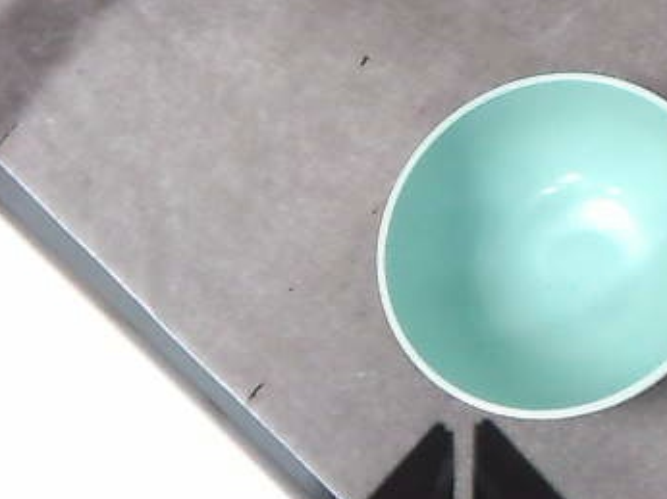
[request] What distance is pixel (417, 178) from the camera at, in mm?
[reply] ~321mm
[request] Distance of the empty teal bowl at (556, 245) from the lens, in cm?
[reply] ~33.3cm
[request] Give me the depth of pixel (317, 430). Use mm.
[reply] ~356mm
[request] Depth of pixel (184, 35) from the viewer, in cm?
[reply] ~46.2cm
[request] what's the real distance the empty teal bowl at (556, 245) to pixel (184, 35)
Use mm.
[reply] ~235mm
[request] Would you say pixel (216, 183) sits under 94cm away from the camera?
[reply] yep
